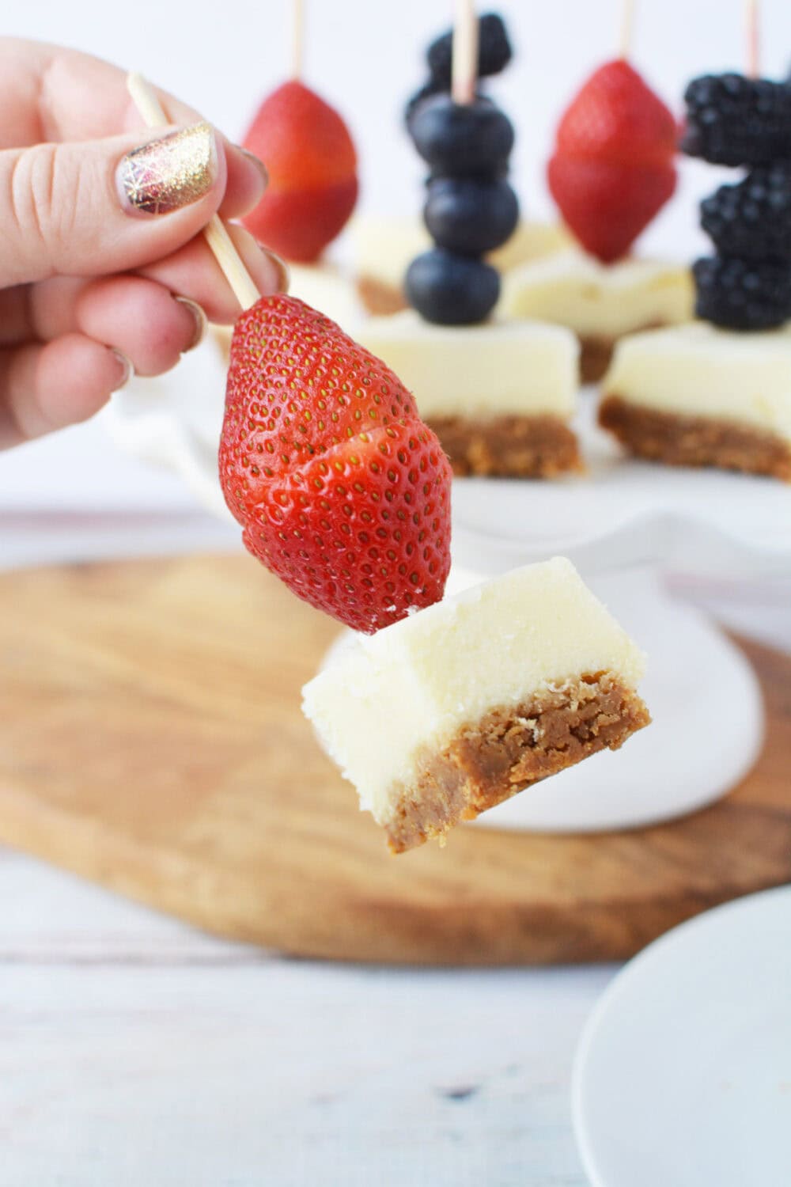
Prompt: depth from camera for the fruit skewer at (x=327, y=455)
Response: Its depth is about 227 millimeters.

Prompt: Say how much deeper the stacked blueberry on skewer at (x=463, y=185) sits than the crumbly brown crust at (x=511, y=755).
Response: About 154 millimeters further away.

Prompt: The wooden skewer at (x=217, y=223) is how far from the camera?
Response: It's roughly 257 millimeters from the lens.

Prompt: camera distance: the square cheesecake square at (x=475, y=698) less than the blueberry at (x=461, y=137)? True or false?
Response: true

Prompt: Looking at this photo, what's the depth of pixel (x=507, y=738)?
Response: I'd say 226 millimeters.

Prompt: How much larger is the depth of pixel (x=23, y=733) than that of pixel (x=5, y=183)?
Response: Around 149 millimeters deeper.

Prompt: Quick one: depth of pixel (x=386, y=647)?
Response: It's 226 millimeters away.

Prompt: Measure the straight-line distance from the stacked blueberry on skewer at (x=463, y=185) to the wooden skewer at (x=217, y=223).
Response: Roughly 132 millimeters in a straight line.

